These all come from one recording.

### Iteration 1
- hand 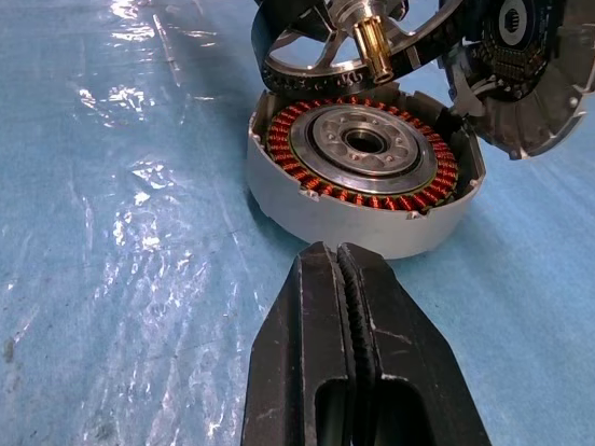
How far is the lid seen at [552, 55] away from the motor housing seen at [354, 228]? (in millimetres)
75mm
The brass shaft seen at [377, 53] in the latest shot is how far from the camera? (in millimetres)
146mm

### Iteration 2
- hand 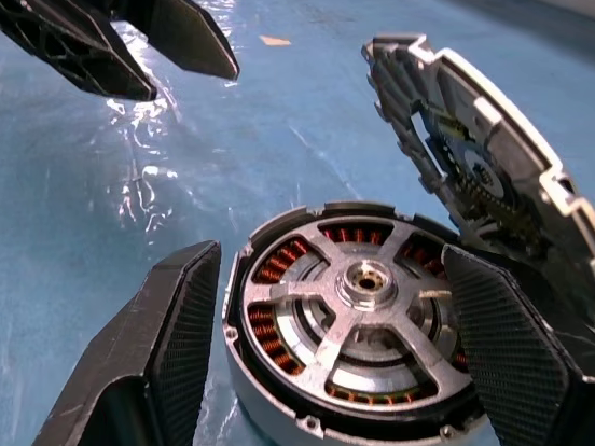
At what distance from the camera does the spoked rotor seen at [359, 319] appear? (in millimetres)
125mm
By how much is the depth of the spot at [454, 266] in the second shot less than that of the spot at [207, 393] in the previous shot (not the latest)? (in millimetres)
31mm
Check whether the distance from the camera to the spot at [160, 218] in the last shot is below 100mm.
no
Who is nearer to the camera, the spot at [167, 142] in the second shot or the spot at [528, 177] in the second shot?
the spot at [528, 177] in the second shot
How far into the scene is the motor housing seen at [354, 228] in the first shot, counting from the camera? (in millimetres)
137mm
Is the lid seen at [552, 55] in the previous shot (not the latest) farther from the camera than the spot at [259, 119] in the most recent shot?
no
